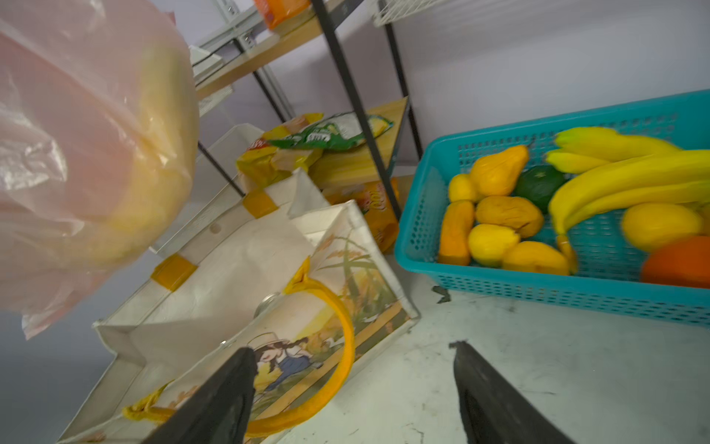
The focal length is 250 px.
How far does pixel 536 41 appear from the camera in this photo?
359 mm

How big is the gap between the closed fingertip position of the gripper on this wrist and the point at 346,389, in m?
0.306

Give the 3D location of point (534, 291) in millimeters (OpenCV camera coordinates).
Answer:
(206, 80, 279)

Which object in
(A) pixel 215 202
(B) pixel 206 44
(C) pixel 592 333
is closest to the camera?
(C) pixel 592 333

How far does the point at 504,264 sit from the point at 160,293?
435 millimetres

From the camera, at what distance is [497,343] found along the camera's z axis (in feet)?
1.011

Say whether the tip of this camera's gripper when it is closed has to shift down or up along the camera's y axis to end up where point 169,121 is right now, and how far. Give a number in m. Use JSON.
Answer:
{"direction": "up", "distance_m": 0.105}

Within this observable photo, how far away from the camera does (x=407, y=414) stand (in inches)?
11.79

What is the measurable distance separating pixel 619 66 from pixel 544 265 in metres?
0.279

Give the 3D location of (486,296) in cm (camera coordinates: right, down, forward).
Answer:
(19.0, 10.6, 34.8)

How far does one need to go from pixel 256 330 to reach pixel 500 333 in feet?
0.955

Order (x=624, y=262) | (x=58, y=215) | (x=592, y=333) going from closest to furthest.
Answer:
1. (x=58, y=215)
2. (x=592, y=333)
3. (x=624, y=262)

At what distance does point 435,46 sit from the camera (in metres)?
0.433

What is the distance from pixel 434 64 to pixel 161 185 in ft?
1.539

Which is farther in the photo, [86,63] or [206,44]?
[206,44]

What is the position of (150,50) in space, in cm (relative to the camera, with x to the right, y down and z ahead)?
(-12.2, -9.4, 15.2)

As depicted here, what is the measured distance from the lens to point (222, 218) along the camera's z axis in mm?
341

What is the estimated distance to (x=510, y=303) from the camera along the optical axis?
0.330 meters

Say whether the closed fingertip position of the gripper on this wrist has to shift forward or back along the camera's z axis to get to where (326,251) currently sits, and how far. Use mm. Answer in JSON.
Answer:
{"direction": "forward", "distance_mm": 149}

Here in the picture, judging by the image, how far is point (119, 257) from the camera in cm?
16.0

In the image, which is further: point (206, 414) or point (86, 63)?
point (86, 63)

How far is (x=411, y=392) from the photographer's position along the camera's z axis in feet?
1.025

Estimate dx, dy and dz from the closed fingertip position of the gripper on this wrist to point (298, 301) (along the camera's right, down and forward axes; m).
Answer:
(-0.048, 0.026, 0.142)

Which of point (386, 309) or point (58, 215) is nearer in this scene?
point (58, 215)

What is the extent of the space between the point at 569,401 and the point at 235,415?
0.332m

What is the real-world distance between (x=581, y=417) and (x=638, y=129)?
33.5 cm

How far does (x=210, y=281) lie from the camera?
34.4 cm
